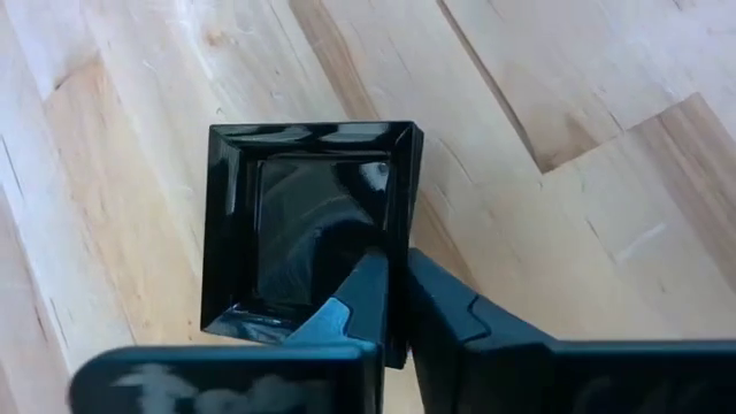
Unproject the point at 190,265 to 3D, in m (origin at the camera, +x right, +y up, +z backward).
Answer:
(-0.070, -0.024, -0.149)

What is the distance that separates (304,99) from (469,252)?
77 mm

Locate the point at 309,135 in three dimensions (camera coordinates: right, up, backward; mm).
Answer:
(-17, 21, -111)

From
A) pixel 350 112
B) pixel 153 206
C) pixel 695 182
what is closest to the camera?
pixel 695 182

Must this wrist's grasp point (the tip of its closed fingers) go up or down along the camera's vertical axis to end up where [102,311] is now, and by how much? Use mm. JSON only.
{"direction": "down", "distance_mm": 29}

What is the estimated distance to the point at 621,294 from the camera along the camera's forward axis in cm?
10.3

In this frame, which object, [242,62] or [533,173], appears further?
[242,62]

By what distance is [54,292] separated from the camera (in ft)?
0.572

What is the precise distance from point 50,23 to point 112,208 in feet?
0.306

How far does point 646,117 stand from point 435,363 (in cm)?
8.7

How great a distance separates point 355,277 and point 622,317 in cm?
7.8

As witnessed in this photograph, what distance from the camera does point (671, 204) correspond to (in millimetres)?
99

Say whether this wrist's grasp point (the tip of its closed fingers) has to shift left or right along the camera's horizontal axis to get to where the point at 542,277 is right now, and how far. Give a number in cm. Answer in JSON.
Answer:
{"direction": "right", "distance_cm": 4.1}

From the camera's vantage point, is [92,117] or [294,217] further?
[92,117]

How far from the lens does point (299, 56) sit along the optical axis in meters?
0.133

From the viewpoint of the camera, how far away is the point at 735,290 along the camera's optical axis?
0.313 feet

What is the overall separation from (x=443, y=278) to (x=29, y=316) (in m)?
0.208

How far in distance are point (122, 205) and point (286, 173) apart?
0.291ft

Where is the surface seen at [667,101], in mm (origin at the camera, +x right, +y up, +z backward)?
(81, 28, -99)

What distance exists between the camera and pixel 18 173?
0.181 meters

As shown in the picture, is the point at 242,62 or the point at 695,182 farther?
the point at 242,62

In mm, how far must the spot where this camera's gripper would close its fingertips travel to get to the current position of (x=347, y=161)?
36

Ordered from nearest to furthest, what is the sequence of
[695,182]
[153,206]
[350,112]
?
[695,182] < [350,112] < [153,206]

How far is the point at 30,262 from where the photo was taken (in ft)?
0.587

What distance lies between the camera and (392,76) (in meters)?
0.122

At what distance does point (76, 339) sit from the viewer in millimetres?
170

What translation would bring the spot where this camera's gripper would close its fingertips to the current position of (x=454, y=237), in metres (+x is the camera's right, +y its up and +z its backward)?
(0.017, 0.008, -0.008)
